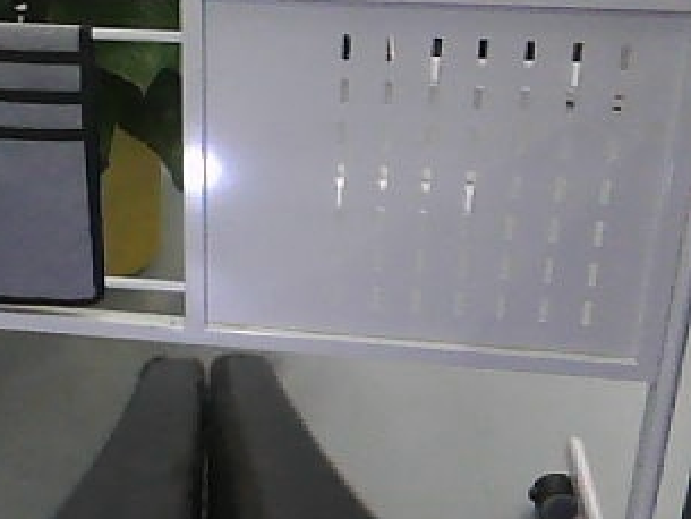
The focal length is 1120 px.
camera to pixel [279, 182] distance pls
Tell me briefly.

It's roughly 3 feet from the lens.

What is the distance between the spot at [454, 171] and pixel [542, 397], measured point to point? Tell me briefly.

Close to 3 feet.

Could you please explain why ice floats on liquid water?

Ice floats because water expands as it freezes, making ice less dense than liquid water.

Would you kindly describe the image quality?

Grainy and slightly blurry, with a bright glare spot.

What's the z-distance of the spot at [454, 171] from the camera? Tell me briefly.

I'd estimate 3 feet.

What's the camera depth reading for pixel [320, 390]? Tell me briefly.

Approximately 6 feet.

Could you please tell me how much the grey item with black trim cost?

I'm sorry, but its price can't be told from a photo.

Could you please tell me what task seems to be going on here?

The gripper seems to be held over or near a white-framed panel with rows of small slots, but the exact task isn't clear.

